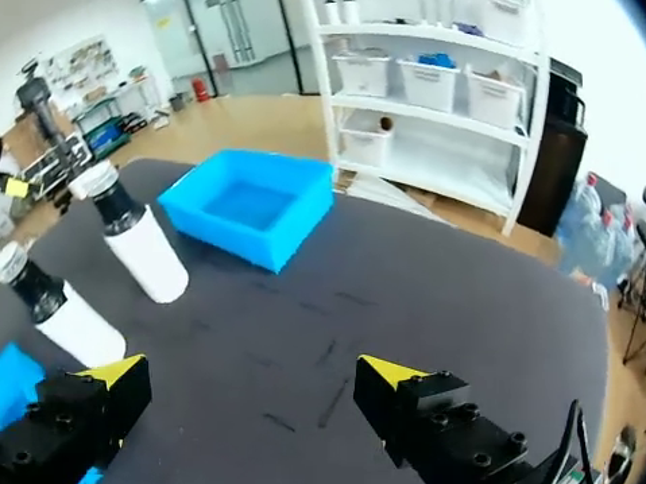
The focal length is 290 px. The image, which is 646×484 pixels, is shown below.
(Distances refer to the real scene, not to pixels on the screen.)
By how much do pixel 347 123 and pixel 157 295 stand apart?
1.558 metres

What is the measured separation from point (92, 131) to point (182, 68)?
1.886 metres

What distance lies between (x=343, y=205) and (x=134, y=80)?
482.4 cm

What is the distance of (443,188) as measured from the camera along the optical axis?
148.9cm

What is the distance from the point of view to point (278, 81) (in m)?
3.447

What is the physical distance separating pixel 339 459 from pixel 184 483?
151mm

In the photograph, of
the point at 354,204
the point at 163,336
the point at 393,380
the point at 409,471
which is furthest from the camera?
the point at 354,204

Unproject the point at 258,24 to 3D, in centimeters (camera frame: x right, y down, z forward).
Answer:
(-65.1, -284.8, 285.3)

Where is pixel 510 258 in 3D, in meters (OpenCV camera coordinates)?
(0.285, 0.018, 0.361)

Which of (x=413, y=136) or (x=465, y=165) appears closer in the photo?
(x=465, y=165)

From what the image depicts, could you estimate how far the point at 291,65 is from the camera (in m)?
3.187

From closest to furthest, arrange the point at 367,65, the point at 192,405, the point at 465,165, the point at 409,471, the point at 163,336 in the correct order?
1. the point at 409,471
2. the point at 192,405
3. the point at 163,336
4. the point at 367,65
5. the point at 465,165

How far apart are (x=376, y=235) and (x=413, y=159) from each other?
145.8 centimetres

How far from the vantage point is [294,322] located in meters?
0.311

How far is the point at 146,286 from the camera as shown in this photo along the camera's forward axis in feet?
1.015

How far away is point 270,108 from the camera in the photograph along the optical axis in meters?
3.140

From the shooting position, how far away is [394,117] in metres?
1.767

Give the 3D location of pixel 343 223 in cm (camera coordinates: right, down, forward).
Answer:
(3.0, -2.8, 42.3)

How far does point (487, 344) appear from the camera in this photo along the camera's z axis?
0.903 ft

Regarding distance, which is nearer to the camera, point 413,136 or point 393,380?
point 393,380

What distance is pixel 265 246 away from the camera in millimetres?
325

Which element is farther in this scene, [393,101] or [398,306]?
[393,101]

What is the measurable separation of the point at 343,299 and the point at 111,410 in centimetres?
28.9
